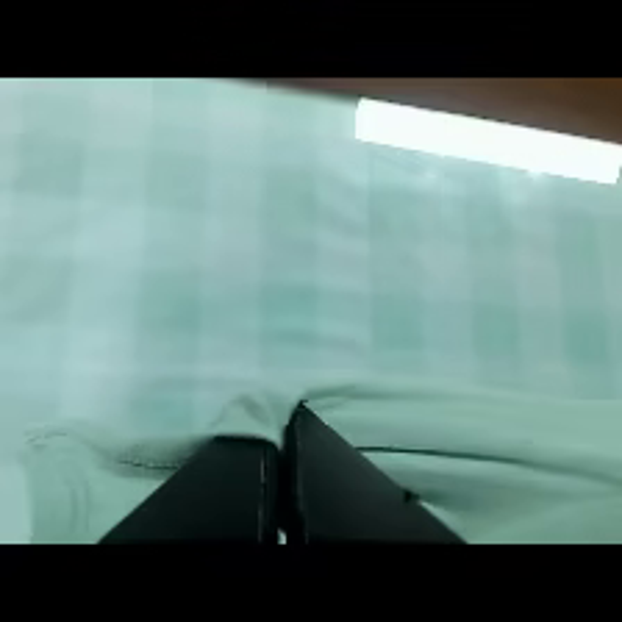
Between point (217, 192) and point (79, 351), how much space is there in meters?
0.134

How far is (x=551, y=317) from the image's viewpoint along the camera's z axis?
0.482m

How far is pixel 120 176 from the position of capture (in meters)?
0.415

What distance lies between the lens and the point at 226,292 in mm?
417

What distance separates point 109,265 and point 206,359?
0.081 meters

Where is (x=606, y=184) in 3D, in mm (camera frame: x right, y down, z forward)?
(251, -109, 528)

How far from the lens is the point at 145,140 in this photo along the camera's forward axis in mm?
426

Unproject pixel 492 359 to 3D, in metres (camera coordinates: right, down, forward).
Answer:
(0.140, 0.026, 0.459)

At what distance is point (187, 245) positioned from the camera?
41.7 centimetres

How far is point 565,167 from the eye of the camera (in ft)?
1.704

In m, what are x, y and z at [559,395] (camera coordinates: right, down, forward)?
(0.189, 0.052, 0.466)

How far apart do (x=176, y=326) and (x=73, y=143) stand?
0.131 meters

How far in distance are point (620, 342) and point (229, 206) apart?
30.5 cm

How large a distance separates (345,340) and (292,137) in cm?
14.5

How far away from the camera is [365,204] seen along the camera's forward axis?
0.461 m

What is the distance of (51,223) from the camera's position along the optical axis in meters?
0.395

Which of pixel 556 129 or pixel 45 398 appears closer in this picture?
pixel 45 398

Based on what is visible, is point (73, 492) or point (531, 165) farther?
point (531, 165)

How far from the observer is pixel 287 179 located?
44.8cm

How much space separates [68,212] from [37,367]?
0.314 ft
